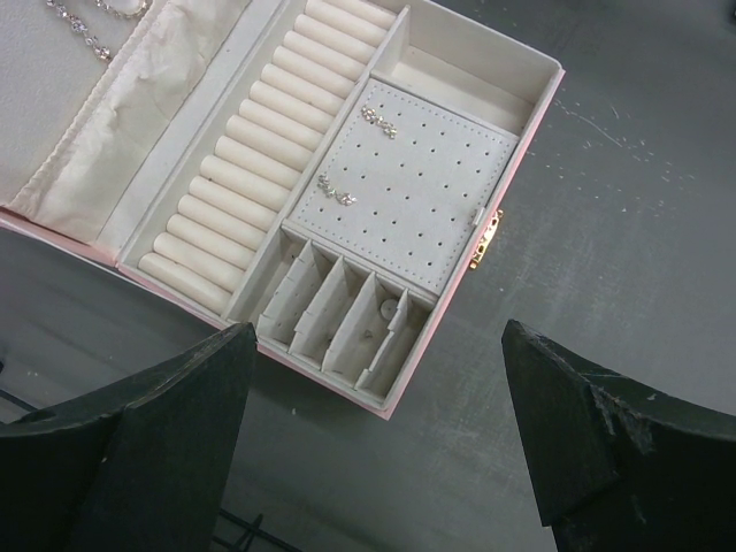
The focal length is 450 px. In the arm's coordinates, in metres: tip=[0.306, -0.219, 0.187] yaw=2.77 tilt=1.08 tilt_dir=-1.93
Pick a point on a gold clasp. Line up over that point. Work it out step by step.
Gold clasp: at (474, 261)
Where the gripper would land: (384, 349)
Gap right in the picture: about 0.050 m
Gap up in the picture: about 0.048 m
Picture right, in the arm's axes = (cos(yaw), sin(yaw)) = (cos(2.77), sin(2.77)) = (-0.932, 0.363)
Picture up, in the arm's axes = (-sin(yaw), cos(yaw)) = (-0.363, -0.932)
Move = gap right * picture right + gap up * picture up = 0.050 * (-0.932, 0.363) + 0.048 * (-0.363, -0.932) = (-0.064, -0.027) m
New position = tip + move = (0.306, -0.219) + (-0.064, -0.027) = (0.242, -0.246) m
Distance to move = sqrt((-0.064)^2 + (-0.027)^2) = 0.069 m
Lined up before the move (within 0.02 m)? 0.069 >= 0.02, so no
